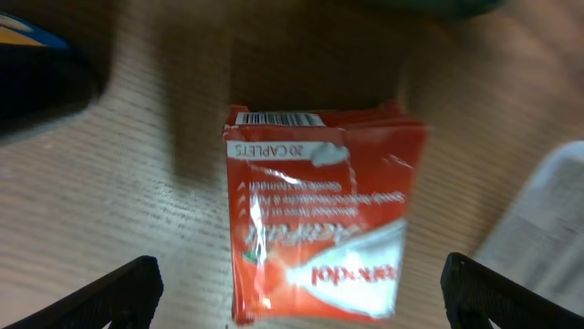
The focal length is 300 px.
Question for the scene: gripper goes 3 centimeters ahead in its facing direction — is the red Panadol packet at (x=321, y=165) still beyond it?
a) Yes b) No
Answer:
b
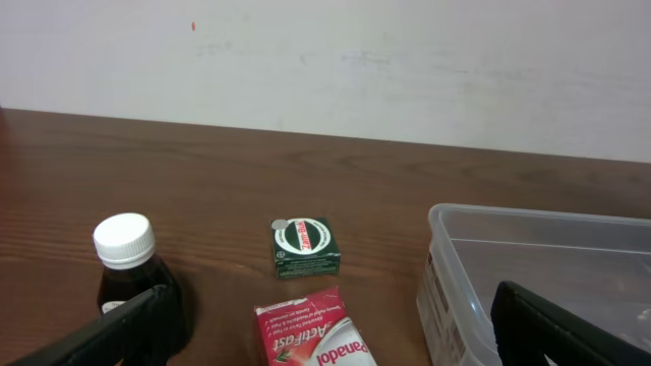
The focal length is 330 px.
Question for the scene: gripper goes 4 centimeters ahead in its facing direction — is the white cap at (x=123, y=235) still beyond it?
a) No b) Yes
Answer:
b
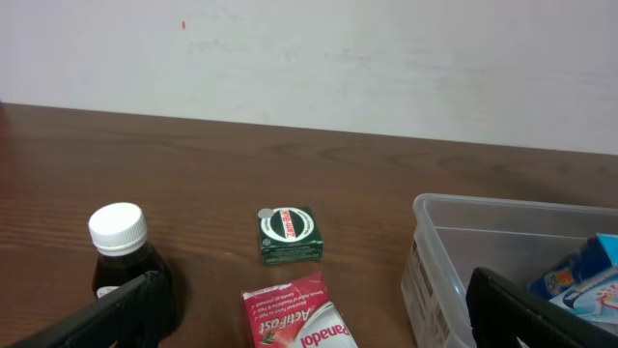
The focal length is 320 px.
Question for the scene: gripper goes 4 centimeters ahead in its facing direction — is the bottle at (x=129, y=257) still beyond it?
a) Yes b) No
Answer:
a
